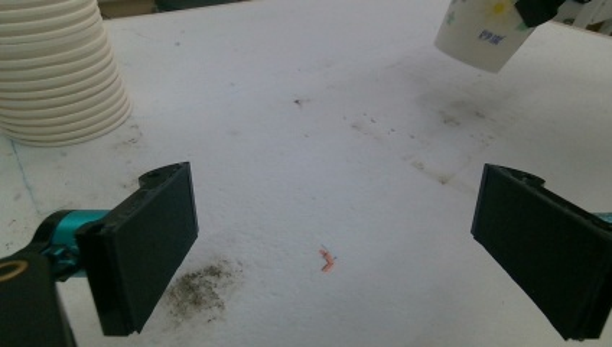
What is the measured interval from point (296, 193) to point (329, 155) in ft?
0.13

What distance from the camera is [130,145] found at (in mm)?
186

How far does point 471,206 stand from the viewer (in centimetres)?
17.3

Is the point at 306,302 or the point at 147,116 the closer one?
the point at 306,302

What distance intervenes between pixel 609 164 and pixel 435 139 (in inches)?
4.76

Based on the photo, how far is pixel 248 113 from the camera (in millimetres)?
222

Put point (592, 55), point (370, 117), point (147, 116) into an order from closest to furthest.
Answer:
point (147, 116) < point (370, 117) < point (592, 55)

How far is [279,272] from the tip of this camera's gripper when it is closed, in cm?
4.5

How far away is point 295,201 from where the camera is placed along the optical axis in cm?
16.4

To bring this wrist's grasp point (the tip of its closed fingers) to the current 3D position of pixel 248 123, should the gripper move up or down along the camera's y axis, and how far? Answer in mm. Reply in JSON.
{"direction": "up", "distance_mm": 41}

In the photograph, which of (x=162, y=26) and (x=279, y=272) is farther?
(x=162, y=26)

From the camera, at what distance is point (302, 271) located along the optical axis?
135 millimetres

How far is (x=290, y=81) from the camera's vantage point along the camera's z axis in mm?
263

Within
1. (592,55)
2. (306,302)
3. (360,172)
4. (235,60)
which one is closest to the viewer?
(306,302)

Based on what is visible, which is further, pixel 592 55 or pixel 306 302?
pixel 592 55

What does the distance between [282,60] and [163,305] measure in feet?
0.78

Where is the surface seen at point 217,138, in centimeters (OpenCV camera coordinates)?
(-5.6, -2.2, 19.8)

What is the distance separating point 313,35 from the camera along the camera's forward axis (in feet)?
1.15

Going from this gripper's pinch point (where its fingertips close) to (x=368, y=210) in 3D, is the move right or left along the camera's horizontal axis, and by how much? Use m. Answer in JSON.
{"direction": "right", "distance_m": 0.023}

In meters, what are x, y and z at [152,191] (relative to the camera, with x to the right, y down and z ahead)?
(-0.037, 0.004, 0.076)

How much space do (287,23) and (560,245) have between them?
0.37 meters

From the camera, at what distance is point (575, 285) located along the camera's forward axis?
65mm

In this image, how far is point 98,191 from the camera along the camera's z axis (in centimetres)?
15.7

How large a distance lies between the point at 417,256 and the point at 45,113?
0.677 ft

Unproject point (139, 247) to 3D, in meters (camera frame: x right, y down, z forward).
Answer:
(-0.036, 0.016, 0.068)

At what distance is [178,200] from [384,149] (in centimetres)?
14.7

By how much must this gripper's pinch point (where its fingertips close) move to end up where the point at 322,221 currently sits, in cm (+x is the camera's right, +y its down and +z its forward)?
(-0.2, 1.7, 4.2)
